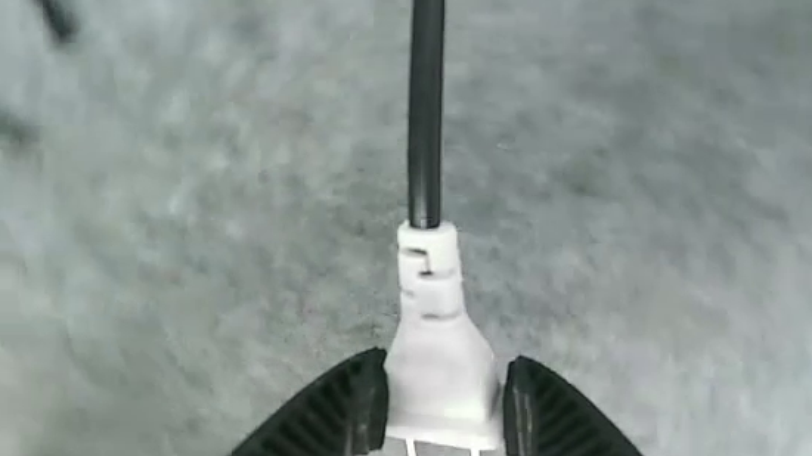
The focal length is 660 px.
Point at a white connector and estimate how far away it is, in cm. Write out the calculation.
Position in the image: (440, 359)
Opposite edges: (387, 357), (493, 355)
Apparent size = sqrt((493 - 387)^2 + (357 - 355)^2) = 106 px
Physical size ≈ 1.9 cm
Depth = focal length * physical size / apparent size = 660 * 1.9 / 106 = 11.8 cm
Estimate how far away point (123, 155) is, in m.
0.167
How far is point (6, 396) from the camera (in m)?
0.214
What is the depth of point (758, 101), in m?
0.143
